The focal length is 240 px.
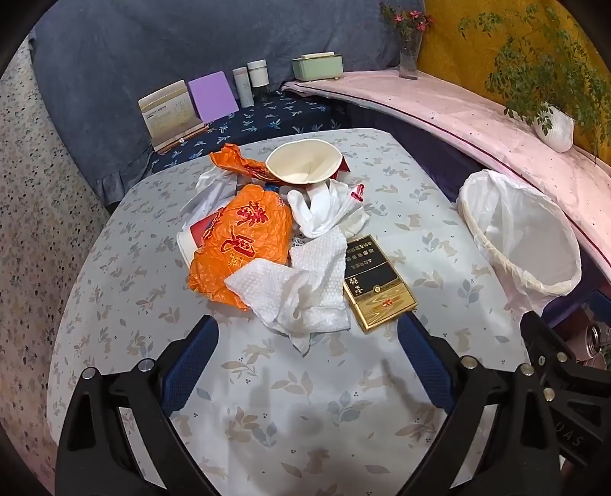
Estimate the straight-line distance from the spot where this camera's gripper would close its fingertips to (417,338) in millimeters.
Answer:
64

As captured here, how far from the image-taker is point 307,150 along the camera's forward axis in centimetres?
24.8

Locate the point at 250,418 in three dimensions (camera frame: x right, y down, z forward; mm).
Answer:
(-46, 141, 152)

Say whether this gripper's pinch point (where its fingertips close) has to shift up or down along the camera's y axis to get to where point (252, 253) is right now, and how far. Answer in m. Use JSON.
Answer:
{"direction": "up", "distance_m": 0.029}

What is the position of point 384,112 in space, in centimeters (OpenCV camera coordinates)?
(20.5, -35.4, 51.6)

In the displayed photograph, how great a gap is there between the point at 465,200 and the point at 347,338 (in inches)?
9.77

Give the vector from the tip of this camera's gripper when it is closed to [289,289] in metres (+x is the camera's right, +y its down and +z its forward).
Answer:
(-0.012, -0.003, 0.047)

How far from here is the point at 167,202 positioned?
0.388m

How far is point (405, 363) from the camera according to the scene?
16.9cm

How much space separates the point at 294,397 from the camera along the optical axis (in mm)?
163

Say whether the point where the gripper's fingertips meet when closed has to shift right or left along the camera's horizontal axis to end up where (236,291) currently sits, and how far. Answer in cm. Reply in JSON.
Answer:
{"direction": "left", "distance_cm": 6.2}

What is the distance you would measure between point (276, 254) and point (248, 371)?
0.382 feet

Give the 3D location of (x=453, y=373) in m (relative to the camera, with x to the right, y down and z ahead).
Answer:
(0.051, 0.043, 0.061)

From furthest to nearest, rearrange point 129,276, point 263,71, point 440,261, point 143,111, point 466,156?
point 263,71 > point 143,111 > point 466,156 > point 129,276 > point 440,261

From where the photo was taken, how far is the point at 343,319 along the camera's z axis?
7.74 inches

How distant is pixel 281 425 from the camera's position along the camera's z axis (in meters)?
0.147

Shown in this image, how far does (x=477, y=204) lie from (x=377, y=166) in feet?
0.658

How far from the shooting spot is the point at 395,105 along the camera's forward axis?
0.486 m

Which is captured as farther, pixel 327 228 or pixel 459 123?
pixel 459 123

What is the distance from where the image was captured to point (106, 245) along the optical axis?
1.113 feet

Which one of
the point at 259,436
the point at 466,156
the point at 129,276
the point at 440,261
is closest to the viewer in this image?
the point at 259,436

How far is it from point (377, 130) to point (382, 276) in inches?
16.02

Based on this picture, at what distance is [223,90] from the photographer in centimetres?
77.5

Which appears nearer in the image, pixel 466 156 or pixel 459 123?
pixel 459 123

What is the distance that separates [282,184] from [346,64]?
1.074 m

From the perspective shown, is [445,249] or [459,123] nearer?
[445,249]

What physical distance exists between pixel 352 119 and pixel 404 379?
87.8cm
